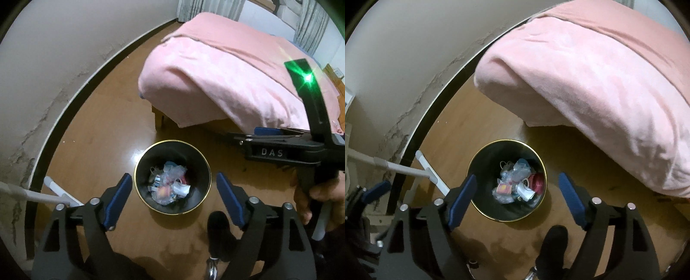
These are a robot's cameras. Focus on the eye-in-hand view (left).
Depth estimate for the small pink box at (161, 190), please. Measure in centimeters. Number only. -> 52.2
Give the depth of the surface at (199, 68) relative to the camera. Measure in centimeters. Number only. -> 31.5
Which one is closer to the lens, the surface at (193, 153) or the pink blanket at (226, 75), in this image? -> pink blanket at (226, 75)
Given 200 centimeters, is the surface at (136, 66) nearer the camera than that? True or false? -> True
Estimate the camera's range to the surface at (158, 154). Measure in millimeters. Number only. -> 496
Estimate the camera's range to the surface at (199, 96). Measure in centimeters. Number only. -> 32.2
